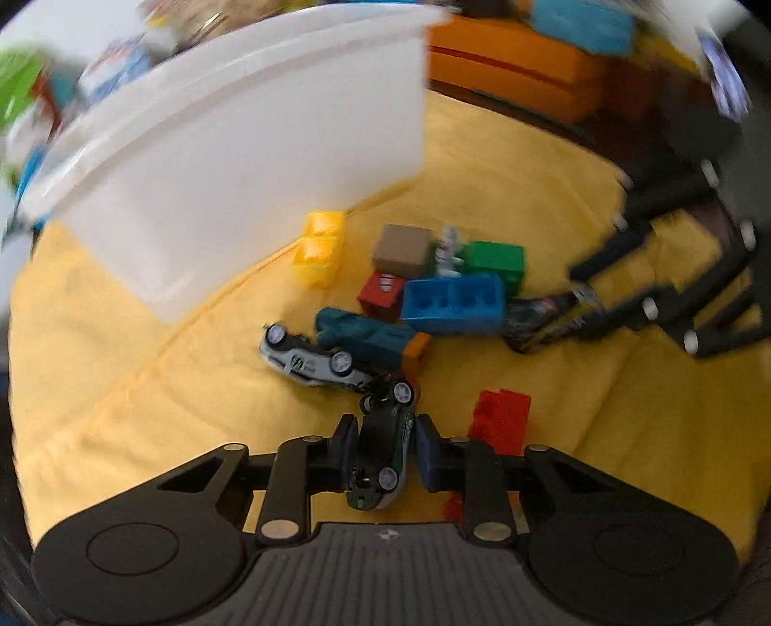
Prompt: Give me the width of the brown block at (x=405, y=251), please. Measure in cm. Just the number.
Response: 3.1

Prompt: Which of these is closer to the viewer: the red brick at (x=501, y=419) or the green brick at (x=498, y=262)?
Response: red brick

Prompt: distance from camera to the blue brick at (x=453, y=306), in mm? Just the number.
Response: 168

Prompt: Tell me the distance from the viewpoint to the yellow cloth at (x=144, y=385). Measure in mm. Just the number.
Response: 188

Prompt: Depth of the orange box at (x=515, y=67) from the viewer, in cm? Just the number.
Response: 30.4

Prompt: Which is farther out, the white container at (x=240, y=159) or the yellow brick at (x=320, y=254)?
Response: yellow brick

